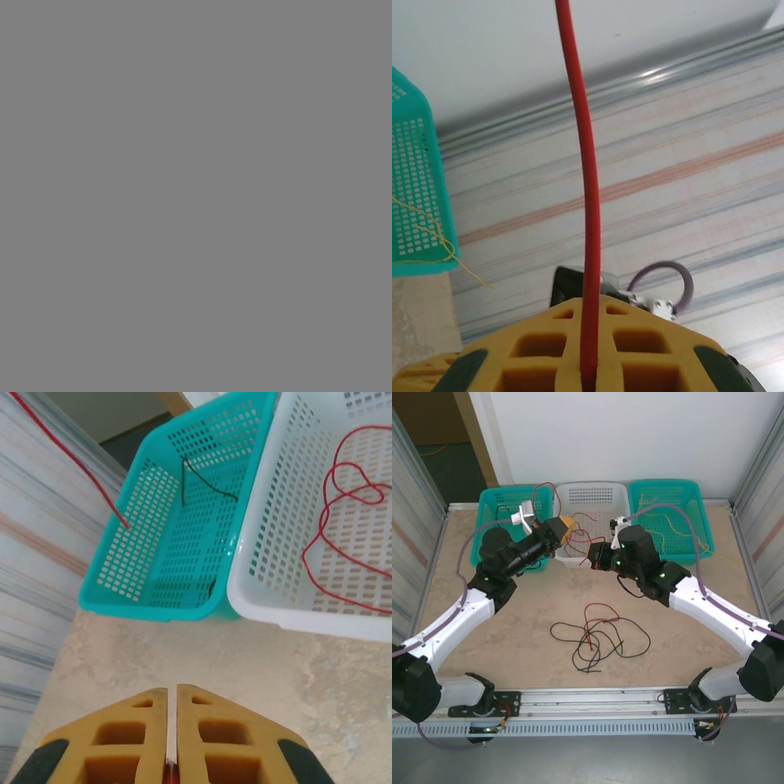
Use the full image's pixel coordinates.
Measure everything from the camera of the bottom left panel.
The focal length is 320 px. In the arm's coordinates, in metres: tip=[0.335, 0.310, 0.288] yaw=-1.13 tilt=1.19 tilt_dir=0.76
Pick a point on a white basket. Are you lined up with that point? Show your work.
White basket: pixel (287, 490)
Spot straight below the gripper: (376, 774)
Gap right in the image ≈ 0.015 m (measured parallel to the ground, though from here the point appears left of the landing spot)
Gap up in the image ≈ 0.277 m
Image right, in the arm's axes = (cos(yaw), sin(yaw)) = (cos(-1.13), sin(-1.13)) = (0.427, -0.904)
Image up, in the arm's axes = (-sin(yaw), cos(yaw)) = (0.904, 0.427)
Move = gap right × image right + gap up × image up = 0.015 × (0.427, -0.904) + 0.277 × (0.904, 0.427) = (0.257, 0.105) m
New position = tip + move = (0.335, 0.310) + (0.257, 0.105) = (0.592, 0.415) m
Length of the move = √(0.257² + 0.105²) = 0.278 m
Lined up (within 0.02 m)? 0.278 ≥ 0.02, so no
